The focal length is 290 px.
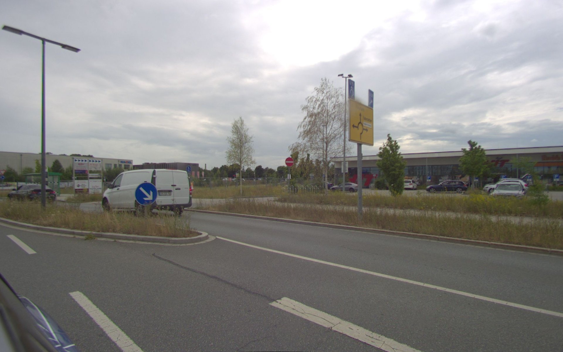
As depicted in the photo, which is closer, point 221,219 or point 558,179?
point 221,219

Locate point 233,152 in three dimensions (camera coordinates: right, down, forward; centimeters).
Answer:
(-377, -185, 2502)

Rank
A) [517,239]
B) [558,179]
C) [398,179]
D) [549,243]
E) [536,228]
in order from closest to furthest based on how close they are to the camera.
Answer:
[549,243] < [517,239] < [536,228] < [398,179] < [558,179]

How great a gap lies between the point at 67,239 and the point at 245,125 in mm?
19510

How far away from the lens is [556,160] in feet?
153

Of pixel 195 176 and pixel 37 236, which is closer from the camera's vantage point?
pixel 37 236

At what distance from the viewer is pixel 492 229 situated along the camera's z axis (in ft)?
23.7

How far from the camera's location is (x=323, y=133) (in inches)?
745

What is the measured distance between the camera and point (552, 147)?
43415mm

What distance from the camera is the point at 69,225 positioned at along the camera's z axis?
328 inches

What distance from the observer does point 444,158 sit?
55.0 m

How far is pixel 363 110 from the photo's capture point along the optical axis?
1035 centimetres

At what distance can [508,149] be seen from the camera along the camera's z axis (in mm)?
46296

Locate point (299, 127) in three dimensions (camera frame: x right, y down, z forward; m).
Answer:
(1.63, -3.30, 21.08)

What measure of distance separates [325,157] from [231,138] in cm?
953

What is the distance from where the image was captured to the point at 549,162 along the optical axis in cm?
4690

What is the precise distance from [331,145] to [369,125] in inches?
275

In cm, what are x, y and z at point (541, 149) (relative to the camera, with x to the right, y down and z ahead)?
(3986, -375, 4410)

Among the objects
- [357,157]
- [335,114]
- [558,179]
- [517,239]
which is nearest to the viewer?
[517,239]

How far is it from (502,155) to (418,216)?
52.9 metres

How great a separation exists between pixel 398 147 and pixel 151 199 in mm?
18405

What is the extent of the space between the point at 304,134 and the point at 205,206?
7516 millimetres
